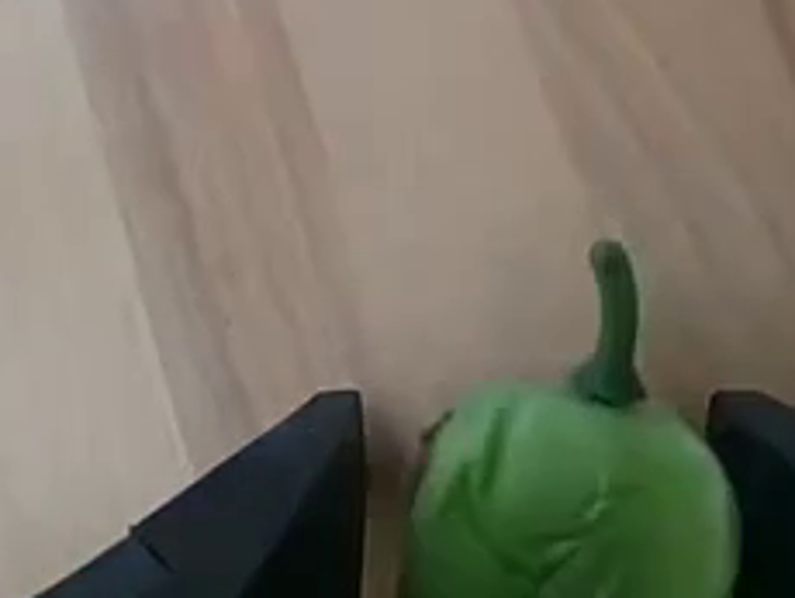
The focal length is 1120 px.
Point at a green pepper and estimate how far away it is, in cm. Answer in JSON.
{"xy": [572, 534], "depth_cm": 8.4}
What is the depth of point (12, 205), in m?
0.117
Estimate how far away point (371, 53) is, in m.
0.118
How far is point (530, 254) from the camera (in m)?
0.112
